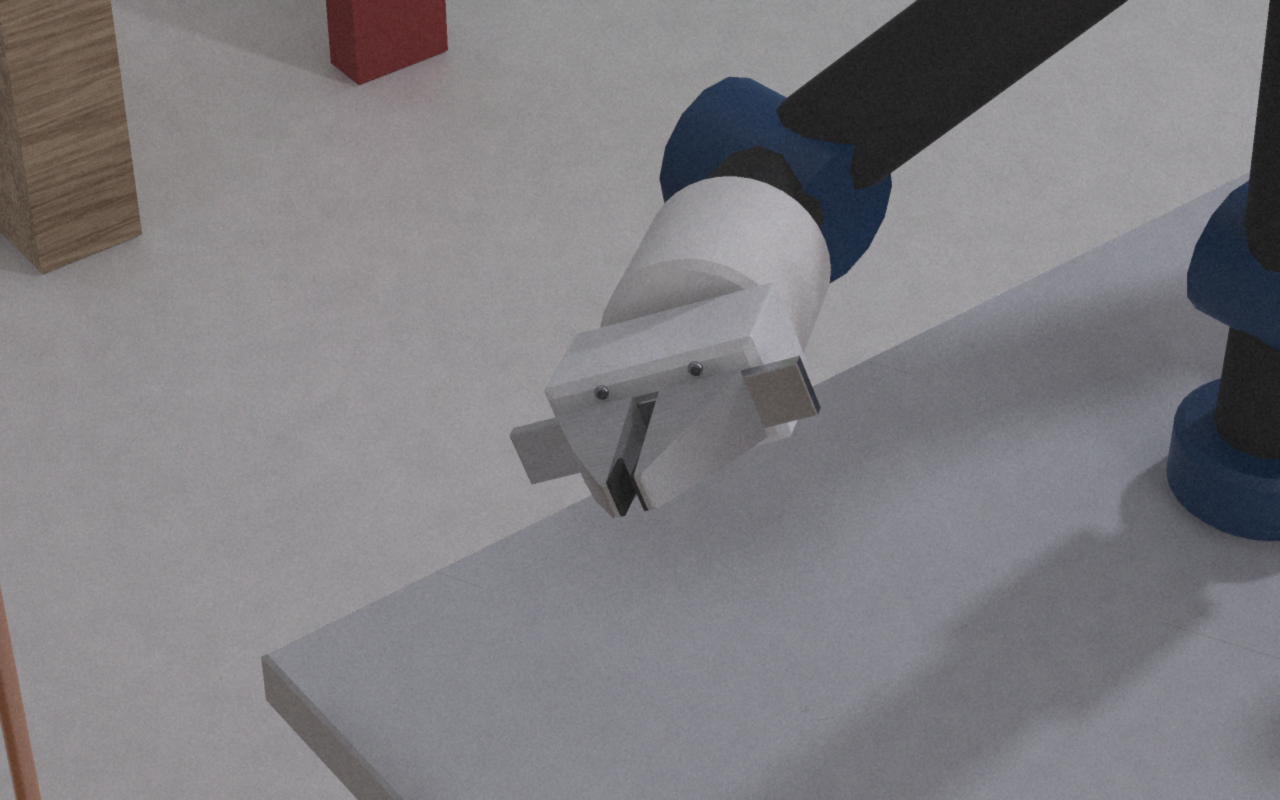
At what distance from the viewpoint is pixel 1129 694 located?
1.137 metres

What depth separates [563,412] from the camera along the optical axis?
933 mm

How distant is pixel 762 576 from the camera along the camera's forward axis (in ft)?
3.908

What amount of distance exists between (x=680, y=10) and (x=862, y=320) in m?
0.600

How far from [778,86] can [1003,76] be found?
79.20 inches

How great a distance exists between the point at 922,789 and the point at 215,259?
1.803m

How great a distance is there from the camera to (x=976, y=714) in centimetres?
112.8

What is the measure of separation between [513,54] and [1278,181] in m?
2.041

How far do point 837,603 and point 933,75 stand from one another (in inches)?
9.82

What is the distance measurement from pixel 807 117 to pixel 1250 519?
0.289m

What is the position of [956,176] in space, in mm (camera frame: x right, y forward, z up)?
(328, 2910, 232)

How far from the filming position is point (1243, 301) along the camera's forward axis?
1151 mm

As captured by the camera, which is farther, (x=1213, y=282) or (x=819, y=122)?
(x=1213, y=282)

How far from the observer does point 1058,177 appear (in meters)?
2.909

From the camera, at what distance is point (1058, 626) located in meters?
1.168

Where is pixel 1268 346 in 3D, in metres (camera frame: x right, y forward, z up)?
(0.261, 1.163, 0.022)

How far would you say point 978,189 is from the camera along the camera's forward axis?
289.1 cm

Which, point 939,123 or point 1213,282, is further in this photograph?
point 1213,282

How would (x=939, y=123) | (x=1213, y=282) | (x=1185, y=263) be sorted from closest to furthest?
(x=939, y=123) → (x=1213, y=282) → (x=1185, y=263)

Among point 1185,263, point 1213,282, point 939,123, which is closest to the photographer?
point 939,123

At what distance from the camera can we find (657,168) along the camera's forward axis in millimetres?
2920

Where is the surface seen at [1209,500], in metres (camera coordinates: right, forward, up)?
(0.244, 1.204, -0.043)
